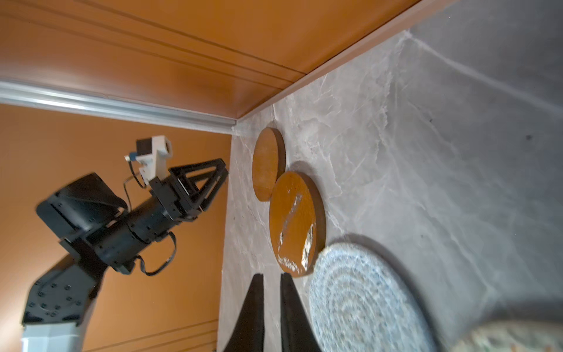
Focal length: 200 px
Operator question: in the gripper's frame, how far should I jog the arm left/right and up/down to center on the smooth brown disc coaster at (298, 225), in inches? Right: 1.0 in; down: 2.2 in.
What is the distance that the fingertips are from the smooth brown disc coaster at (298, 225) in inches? 4.6 in.
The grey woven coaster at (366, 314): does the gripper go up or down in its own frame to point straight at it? Down.
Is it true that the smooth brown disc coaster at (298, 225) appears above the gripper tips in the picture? Yes.
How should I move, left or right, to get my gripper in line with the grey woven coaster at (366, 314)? Right.
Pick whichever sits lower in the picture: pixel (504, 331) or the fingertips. Pixel (504, 331).
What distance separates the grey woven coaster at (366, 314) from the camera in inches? 5.1 in.
